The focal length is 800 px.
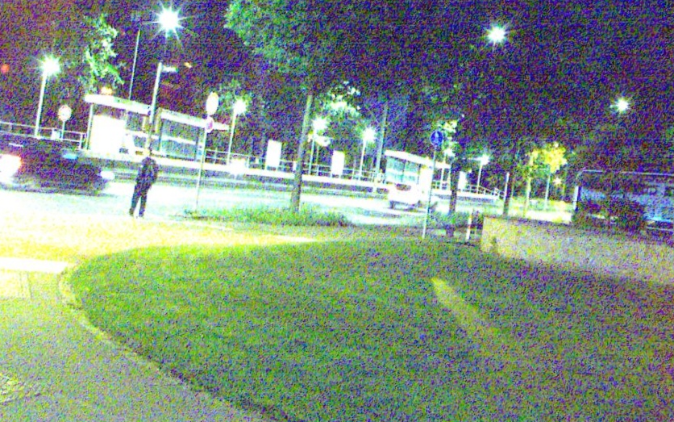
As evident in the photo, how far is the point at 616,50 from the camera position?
204 feet

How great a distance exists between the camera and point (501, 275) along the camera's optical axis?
7.32 meters

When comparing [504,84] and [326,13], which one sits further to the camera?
[504,84]

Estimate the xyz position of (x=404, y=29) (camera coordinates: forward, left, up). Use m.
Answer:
(23.89, -1.99, 5.25)

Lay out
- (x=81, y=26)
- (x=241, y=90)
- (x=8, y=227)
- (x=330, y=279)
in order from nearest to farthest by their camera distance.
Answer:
(x=330, y=279) < (x=8, y=227) < (x=81, y=26) < (x=241, y=90)

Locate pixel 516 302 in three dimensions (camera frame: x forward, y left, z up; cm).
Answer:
(669, -146, -72)

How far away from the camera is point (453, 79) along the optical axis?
3840 centimetres

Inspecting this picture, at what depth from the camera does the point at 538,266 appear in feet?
25.1

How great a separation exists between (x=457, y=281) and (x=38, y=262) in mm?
5175

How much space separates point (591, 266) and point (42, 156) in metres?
19.4

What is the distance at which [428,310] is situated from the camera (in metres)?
6.55

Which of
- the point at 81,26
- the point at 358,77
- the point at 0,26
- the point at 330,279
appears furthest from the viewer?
the point at 0,26

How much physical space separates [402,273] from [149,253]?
14.9 ft

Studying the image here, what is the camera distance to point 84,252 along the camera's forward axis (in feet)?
35.5

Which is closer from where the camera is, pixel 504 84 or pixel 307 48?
pixel 307 48

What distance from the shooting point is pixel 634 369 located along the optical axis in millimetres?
5591

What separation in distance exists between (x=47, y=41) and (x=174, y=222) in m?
38.7

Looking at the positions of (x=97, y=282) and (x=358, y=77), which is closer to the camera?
(x=97, y=282)

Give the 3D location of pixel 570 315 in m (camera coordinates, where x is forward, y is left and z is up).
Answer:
(6.45, -1.82, -0.78)

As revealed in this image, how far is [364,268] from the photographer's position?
26.0ft

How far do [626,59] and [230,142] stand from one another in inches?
1346

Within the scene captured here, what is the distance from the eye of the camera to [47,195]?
2321cm

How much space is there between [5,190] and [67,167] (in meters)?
2.17
